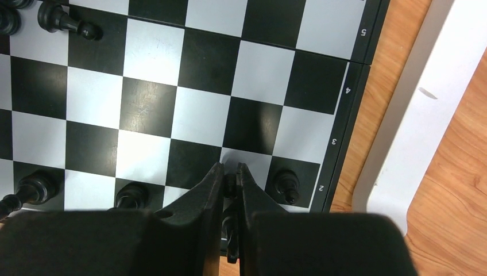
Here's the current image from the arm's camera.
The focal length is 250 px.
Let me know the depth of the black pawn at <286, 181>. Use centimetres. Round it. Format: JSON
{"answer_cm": 15}
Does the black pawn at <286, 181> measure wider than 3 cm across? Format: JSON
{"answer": false}
